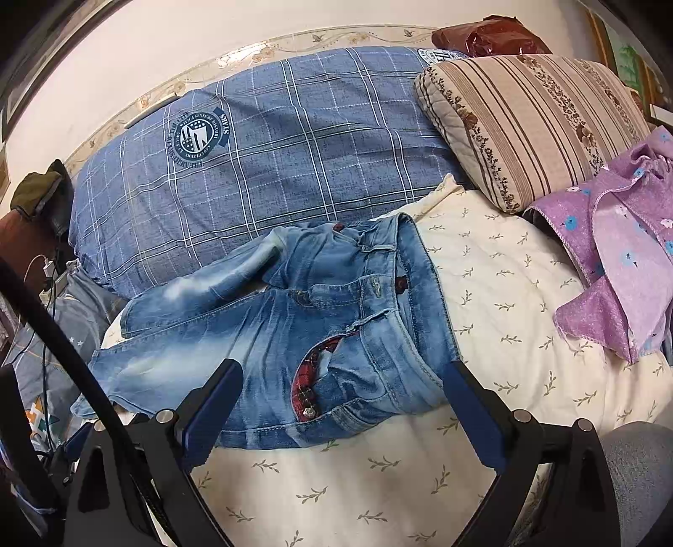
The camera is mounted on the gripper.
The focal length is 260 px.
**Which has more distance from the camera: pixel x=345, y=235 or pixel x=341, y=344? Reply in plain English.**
My answer is pixel x=345, y=235.

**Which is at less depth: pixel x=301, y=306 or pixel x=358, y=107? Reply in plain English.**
Should be pixel x=301, y=306.

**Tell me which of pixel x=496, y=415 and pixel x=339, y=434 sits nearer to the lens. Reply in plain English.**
It looks like pixel x=496, y=415 is nearer.

